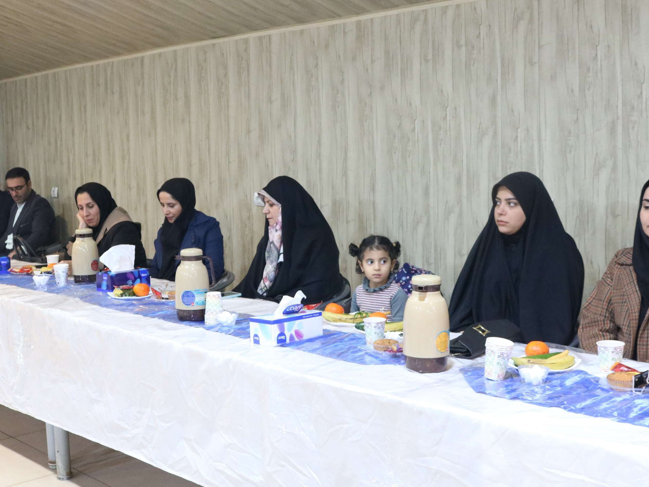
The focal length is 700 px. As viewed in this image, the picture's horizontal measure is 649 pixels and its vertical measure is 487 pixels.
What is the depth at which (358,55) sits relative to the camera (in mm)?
4336

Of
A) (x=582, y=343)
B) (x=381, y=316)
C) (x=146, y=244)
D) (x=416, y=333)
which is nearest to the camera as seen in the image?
(x=416, y=333)

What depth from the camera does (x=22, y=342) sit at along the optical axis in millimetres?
2702

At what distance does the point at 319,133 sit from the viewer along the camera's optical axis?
4.61 m

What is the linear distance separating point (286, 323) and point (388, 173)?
7.66 ft

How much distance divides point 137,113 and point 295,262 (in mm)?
2917

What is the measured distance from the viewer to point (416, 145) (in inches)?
162

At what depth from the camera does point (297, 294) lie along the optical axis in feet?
7.18

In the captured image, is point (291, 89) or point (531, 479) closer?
point (531, 479)

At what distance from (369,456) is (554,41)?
2629 mm

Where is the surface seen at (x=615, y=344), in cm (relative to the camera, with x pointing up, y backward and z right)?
(-25, -174, 71)

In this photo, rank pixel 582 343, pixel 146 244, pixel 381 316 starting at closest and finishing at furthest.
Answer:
1. pixel 381 316
2. pixel 582 343
3. pixel 146 244

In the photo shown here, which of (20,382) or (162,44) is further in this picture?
(162,44)

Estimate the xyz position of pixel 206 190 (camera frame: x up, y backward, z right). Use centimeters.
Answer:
(41, -541, -91)

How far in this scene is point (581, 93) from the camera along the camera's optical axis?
3463 millimetres

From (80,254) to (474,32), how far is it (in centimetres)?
234

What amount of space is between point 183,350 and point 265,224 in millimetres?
2744

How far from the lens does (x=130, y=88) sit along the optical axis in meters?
5.94

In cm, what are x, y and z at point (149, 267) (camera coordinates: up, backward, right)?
(-15, -447, -112)

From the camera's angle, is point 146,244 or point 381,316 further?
point 146,244

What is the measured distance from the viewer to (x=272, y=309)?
2.72m

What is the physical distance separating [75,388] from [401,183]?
2379 mm

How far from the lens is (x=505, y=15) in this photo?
368cm
